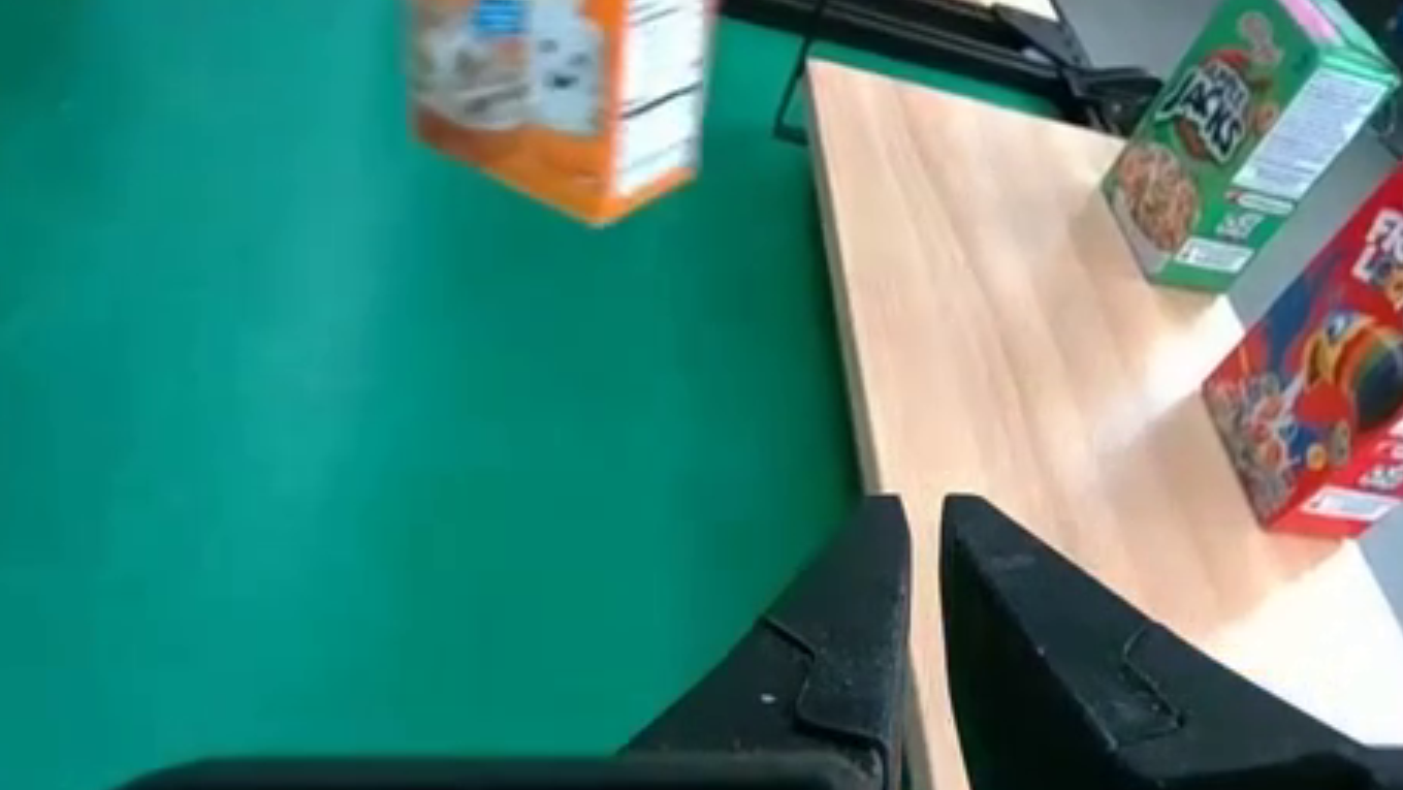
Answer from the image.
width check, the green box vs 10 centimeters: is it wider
no
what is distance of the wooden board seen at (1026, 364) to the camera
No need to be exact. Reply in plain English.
39 centimeters.
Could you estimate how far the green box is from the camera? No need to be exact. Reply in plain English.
Looks like 39 centimeters.
